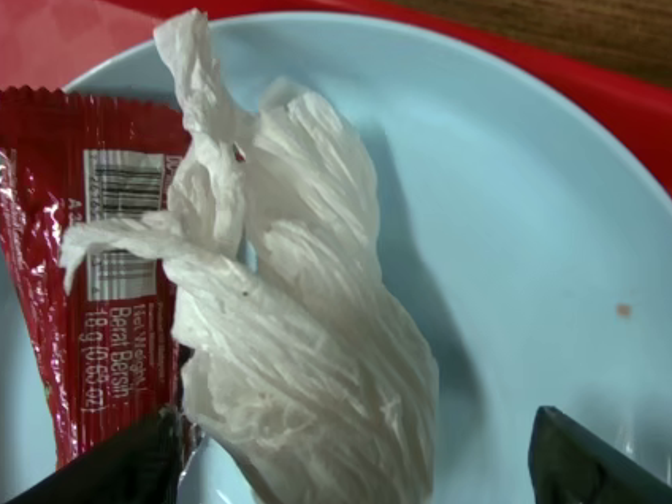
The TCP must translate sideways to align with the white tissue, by 7 mm left.
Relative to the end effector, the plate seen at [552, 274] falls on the right.
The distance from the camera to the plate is 113 mm.
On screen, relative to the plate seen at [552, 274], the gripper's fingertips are lower.
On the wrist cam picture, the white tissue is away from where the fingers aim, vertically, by 12 mm up.
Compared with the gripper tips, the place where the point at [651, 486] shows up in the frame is lower.
